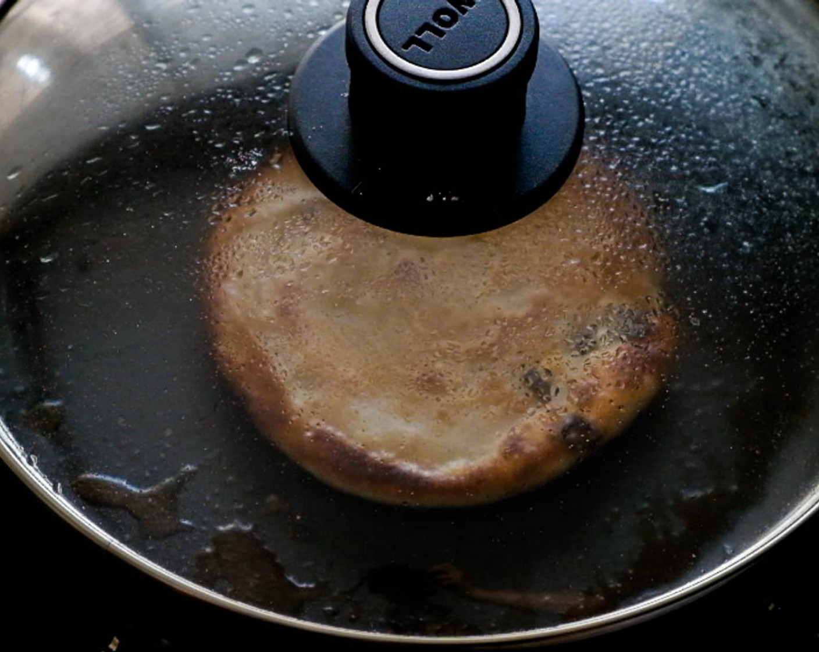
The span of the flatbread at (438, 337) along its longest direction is 15.0 cm.
